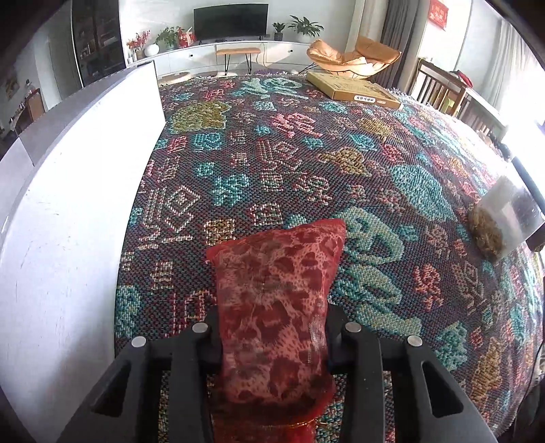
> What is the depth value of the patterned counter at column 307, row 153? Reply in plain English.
About 0.215 metres.
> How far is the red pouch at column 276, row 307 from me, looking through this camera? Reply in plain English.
0.080 metres, roughly.
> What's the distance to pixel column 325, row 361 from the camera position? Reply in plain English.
Depth: 0.070 metres.
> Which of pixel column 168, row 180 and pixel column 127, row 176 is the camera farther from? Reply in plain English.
Pixel column 168, row 180 is the more distant one.
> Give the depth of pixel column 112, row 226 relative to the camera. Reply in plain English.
Depth: 0.125 metres.
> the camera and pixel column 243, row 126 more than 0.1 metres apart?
yep
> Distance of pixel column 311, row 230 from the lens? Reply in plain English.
About 0.104 metres.
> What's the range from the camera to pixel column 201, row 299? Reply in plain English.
Looks like 0.126 metres.
